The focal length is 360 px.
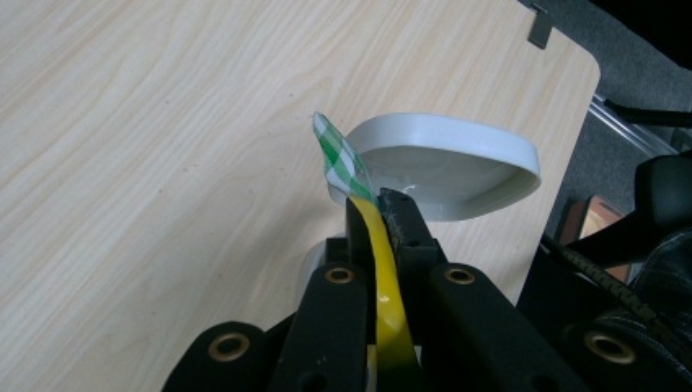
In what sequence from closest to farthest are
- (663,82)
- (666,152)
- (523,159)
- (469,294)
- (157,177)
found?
1. (469,294)
2. (523,159)
3. (157,177)
4. (666,152)
5. (663,82)

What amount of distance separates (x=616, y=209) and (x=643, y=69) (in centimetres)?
62.6

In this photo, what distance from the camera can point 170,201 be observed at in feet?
0.834

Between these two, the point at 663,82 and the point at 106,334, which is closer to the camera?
the point at 106,334

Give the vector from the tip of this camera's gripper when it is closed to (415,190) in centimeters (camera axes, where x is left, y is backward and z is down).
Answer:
(-2.2, -5.0, -1.0)

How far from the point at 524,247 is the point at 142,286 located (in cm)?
30.5

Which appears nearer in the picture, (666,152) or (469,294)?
(469,294)

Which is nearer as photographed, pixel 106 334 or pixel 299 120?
pixel 106 334

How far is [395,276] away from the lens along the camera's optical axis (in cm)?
7.9

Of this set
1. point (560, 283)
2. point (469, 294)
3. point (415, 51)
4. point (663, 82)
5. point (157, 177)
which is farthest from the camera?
point (663, 82)

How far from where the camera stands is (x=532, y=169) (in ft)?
0.384

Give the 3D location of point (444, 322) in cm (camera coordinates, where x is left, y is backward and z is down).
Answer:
(-1.8, -6.4, 2.3)

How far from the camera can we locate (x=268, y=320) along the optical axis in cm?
25.1

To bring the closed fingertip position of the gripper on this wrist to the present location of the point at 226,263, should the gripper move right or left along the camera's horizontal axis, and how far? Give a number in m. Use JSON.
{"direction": "left", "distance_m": 0.095}

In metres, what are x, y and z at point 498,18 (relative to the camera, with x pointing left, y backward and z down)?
(-0.159, -0.367, -0.185)

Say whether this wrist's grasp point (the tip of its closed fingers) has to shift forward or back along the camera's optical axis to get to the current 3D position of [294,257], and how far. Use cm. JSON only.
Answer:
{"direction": "forward", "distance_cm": 15.2}

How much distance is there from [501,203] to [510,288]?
0.184m

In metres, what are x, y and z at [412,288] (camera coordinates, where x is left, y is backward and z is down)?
(-0.015, -0.079, 0.021)

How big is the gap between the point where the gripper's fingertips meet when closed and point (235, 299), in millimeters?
174

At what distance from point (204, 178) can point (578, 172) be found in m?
1.206

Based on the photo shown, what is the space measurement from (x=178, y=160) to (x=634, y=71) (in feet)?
5.290

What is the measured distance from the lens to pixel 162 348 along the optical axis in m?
0.232

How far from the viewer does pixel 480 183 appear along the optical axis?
151 mm

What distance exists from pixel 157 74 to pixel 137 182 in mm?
87

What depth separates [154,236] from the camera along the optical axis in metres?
0.246

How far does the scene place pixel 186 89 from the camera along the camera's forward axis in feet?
0.905

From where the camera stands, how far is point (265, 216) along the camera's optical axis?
267 mm
